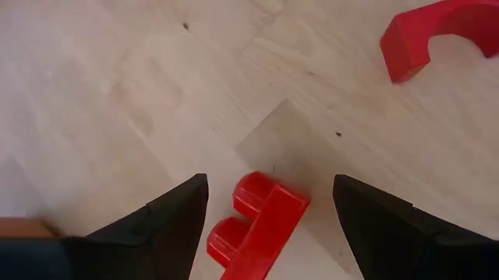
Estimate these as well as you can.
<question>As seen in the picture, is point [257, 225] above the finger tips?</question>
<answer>no</answer>
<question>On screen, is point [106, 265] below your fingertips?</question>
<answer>yes</answer>
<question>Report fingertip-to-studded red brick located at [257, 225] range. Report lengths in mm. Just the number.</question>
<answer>33</answer>
